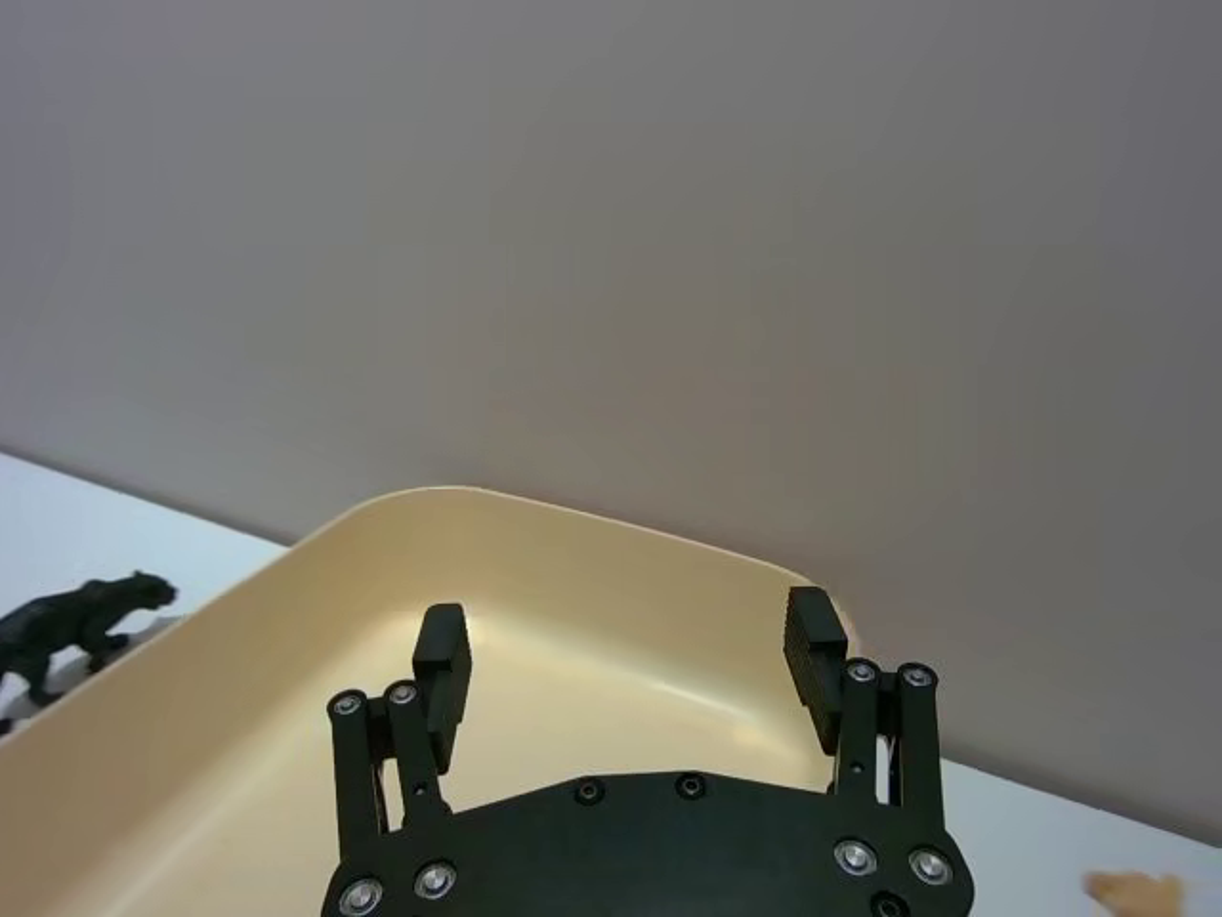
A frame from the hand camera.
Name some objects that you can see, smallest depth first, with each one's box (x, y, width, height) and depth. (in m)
- beige plastic bin: [0, 489, 831, 428]; 0.306 m
- black panther figurine: [0, 571, 178, 136]; 0.336 m

